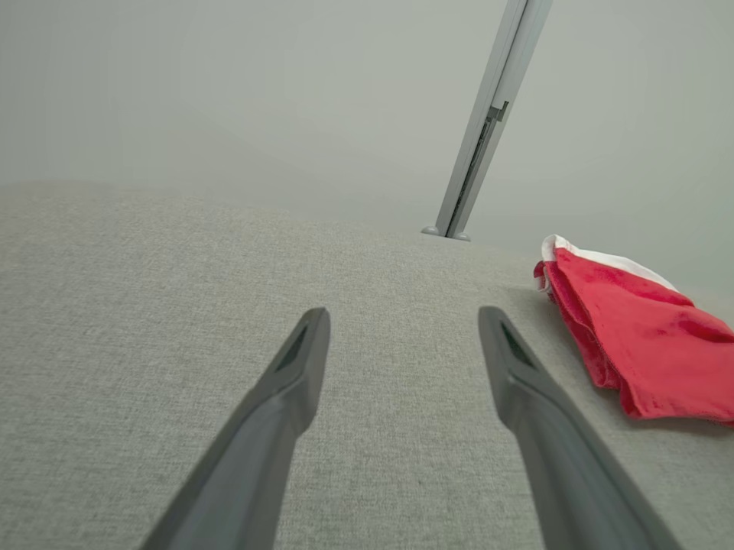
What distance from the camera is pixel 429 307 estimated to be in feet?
0.967

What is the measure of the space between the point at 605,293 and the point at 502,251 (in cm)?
16.6

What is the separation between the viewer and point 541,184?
0.754m

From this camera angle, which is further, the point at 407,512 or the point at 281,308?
the point at 281,308

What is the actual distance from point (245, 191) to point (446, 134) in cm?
39.9

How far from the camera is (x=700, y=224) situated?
796mm

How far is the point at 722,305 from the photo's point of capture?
0.455 metres

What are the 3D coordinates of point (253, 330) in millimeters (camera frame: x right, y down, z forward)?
(-70, 35, 240)

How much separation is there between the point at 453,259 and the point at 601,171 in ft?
1.874

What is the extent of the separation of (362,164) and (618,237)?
617mm

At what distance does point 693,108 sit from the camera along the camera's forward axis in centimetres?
66.7

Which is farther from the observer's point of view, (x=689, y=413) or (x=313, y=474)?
(x=689, y=413)

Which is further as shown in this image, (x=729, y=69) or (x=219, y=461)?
(x=729, y=69)

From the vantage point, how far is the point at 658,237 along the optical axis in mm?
815

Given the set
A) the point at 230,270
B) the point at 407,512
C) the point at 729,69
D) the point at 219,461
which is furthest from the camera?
the point at 729,69

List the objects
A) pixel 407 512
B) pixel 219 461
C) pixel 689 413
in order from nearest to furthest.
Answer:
pixel 219 461 < pixel 407 512 < pixel 689 413

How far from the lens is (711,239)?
81.7 cm

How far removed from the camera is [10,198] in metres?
0.343

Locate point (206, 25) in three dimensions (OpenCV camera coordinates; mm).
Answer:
(-247, -388, 614)

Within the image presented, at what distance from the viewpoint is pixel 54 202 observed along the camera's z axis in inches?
13.69

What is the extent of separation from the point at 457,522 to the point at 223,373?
0.460 ft

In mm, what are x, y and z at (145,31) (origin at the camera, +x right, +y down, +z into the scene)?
(-342, -378, 618)

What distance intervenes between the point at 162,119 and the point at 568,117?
2.416 ft
